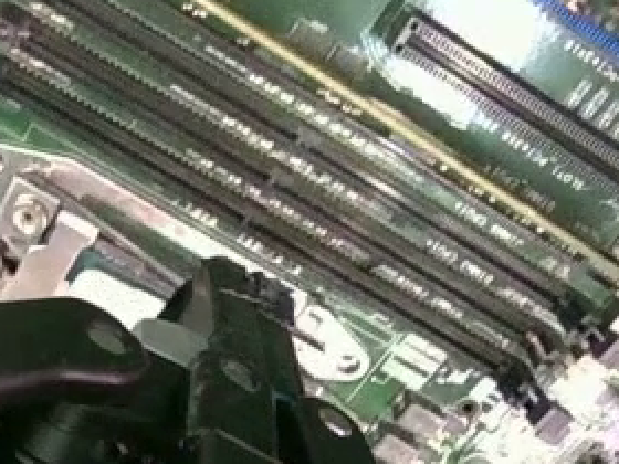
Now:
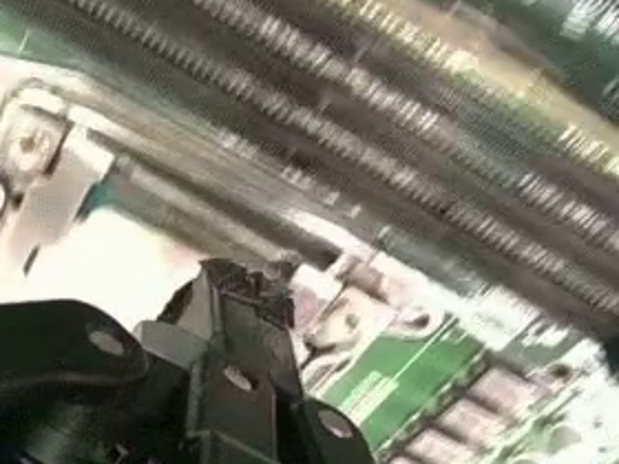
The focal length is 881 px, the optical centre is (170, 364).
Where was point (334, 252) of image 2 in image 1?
hidden
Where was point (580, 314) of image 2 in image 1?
[479, 353]
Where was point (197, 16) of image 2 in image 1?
[172, 112]
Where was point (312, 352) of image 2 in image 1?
hidden
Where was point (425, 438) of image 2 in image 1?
out of view
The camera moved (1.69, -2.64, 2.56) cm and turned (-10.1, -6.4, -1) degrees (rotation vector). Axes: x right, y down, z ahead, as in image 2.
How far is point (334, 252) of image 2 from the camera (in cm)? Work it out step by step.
Same point in image 1: hidden, so can't triangulate
Depth by eye ≈ 16.6 cm
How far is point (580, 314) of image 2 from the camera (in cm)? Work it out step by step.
Same point in image 1: (479, 353)
Lens distortion: small
With the camera's turn undone = (479, 353) rotated by (10.1, 6.4, 1) degrees = (603, 198)
Shift in y = 198 - 314 = -116 px
Pixels from centre = 198 - 364 = -166 px
Depth = (focal length × move down - pixels from centre × move ahead) / shift = (881 × (-2.64) - (-166) × 2.56) / (-116) = (-2325.84 - (-424.96)) / (-116) = -1900.88 / (-116) = 16.4 cm
